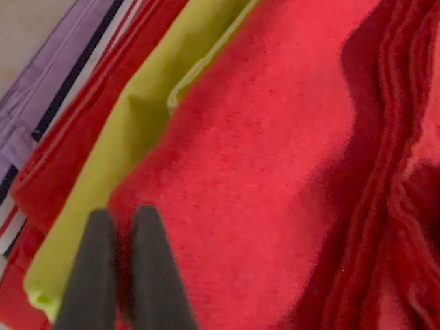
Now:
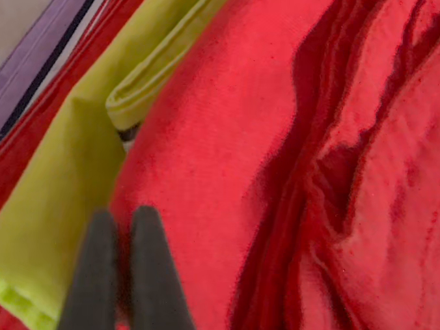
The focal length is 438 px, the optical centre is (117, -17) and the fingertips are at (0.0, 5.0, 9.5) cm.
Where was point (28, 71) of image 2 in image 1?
[64, 63]
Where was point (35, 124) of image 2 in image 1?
[82, 122]
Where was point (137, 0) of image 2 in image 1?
out of view
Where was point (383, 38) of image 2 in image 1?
out of view
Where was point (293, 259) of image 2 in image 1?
[368, 298]
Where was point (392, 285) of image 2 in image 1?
out of view
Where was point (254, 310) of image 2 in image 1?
out of view
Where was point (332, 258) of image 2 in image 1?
out of view
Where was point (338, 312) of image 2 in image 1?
out of view
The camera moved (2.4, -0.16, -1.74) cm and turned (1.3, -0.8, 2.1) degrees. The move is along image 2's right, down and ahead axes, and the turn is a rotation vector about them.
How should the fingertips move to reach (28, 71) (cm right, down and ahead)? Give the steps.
Match in image 1: (64, 63)
Lens distortion: small
Corrected for the turn = (64, 63) rotated by (-1.3, 0.8, -2.1) degrees = (73, 75)
Parallax in x = 73 − 28 = 45 px
Pixels from centre = 73 − 117 = -44 px
Depth = (focal length × move right − pixels from centre × move ahead) / parallax = (438 × 2.4 − (-44) × (-1.74)) / 45 = (1051.2 − 76.56) / 45 = 974.64 / 45 = 21.7 cm
Right of the camera ≈ -4.4 cm
Down from the camera ≈ 4.1 cm
From the fingertips = (right, down, depth) − fingertips = (-4.4, 4.1, 21.7) − (0.0, 5.0, 9.5) = (-4.4, -0.9, 12.2) cm
Would the fingertips close on that exact spot? no
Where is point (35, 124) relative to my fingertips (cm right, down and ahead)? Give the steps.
Match in image 1: (82, 122)
Lens distortion: small
Corrected for the turn = (82, 122) rotated by (-1.3, 0.8, -2.1) degrees = (93, 134)
Parallax in x = 93 − 35 = 58 px
Pixels from centre = 93 − 117 = -24 px
Depth = (focal length × move right − pixels from centre × move ahead) / parallax = (438 × 2.4 − (-24) × (-1.74)) / 58 = (1051.2 − 41.76) / 58 = 1009.44 / 58 = 17.4 cm
Right of the camera ≈ -3.3 cm
Down from the camera ≈ 5.3 cm
From the fingertips = (right, down, depth) − fingertips = (-3.3, 5.3, 17.4) − (0.0, 5.0, 9.5) = (-3.3, 0.3, 7.9) cm
Would the fingertips close on that exact spot? no
